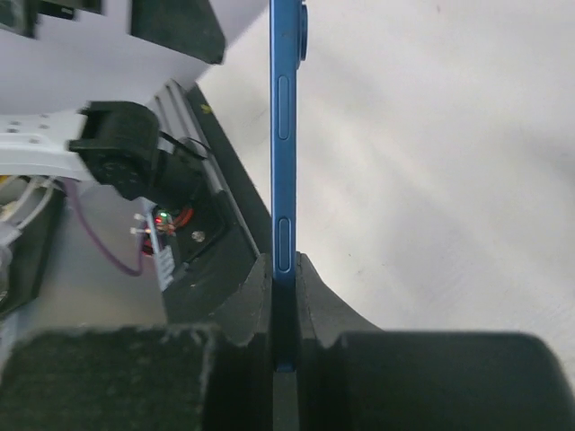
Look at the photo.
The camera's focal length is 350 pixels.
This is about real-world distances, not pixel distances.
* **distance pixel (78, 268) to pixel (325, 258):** 17.6 inches
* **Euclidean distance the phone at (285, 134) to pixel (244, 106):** 16.2 inches
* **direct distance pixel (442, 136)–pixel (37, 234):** 27.6 inches
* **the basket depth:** Basket not visible
